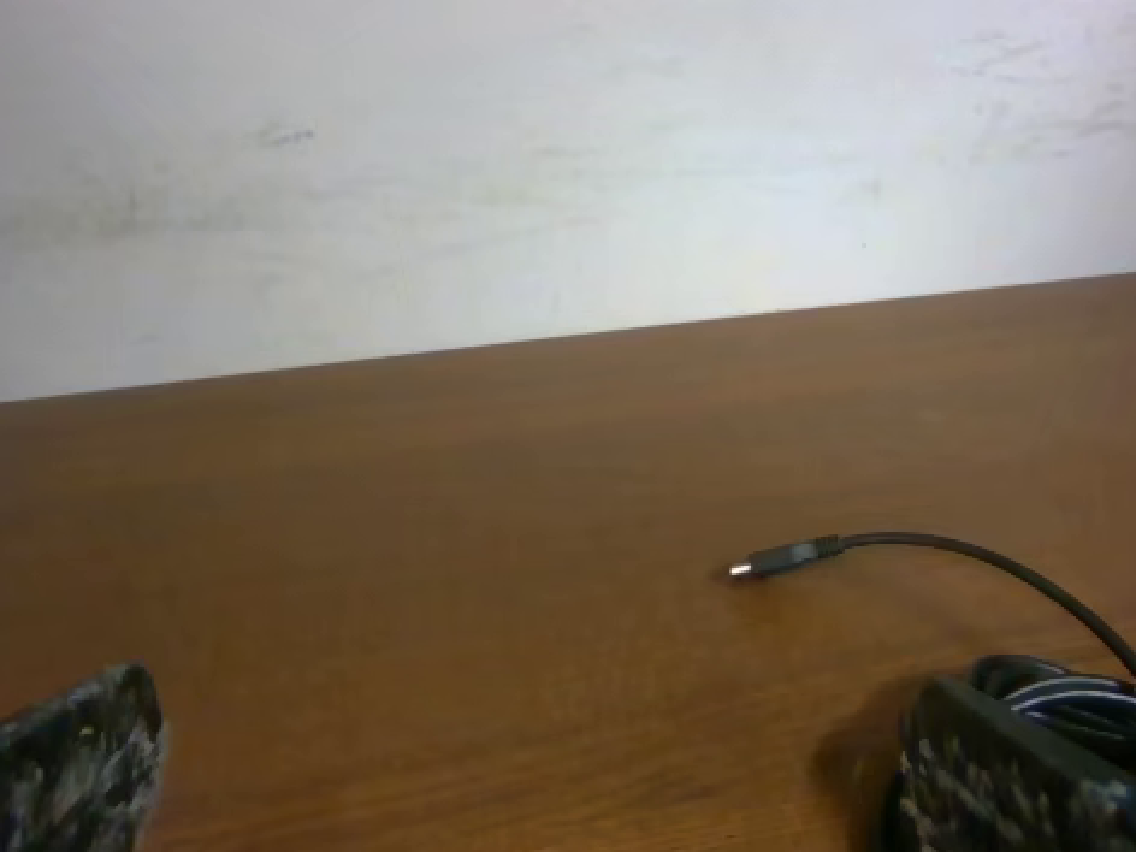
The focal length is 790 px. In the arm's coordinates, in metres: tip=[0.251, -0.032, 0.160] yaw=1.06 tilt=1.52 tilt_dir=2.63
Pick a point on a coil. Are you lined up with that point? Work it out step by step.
Coil: pixel (1127, 701)
Going straight down, the gripper lands: below the picture
Offset right in the picture ~ 0.193 m
Offset up in the picture ~ 0.122 m
Picture right, in the arm's axes = (cos(yaw), sin(yaw)) = (cos(1.06), sin(1.06)) = (0.489, 0.872)
Picture up, in the arm's axes = (-sin(yaw), cos(yaw)) = (-0.872, 0.489)
Move = offset right * picture right + offset up * picture up = 0.193 * (0.489, 0.872) + 0.122 * (-0.872, 0.489) = (-0.012, 0.228) m
New position = tip + move = (0.251, -0.032) + (-0.012, 0.228) = (0.239, 0.196) m
Length of the move = sqrt((-0.012)**2 + 0.228**2) = 0.228 m
Lined up (within 0.02 m)? 0.228 >= 0.02, so no
